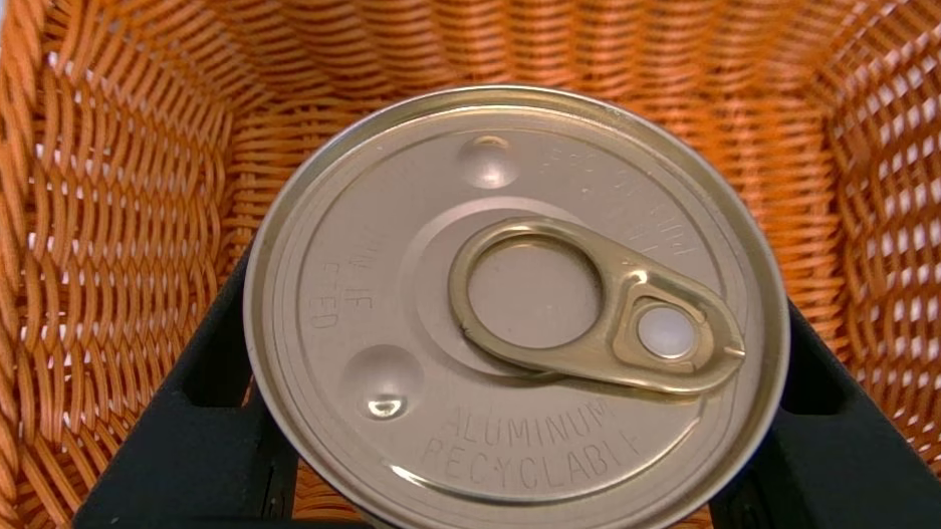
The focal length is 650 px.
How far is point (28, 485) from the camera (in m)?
0.17
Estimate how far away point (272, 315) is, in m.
0.08
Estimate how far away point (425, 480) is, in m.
0.07
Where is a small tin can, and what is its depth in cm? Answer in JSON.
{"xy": [516, 310], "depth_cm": 8.2}
